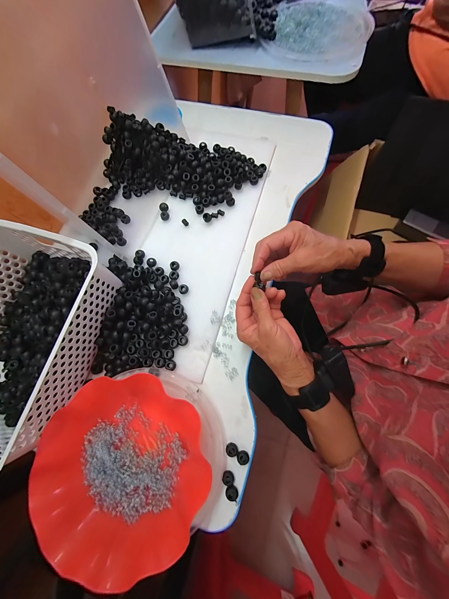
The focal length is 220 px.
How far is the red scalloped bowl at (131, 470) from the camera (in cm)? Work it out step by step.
Edges: (118, 379), (118, 594)
Actual size ≈ 29.6 cm
Size in the image = 594 - 379 = 215 px
Distance from the camera = focal length * actual size / size in the image = 220 * 29.6 / 215 = 30.3 cm
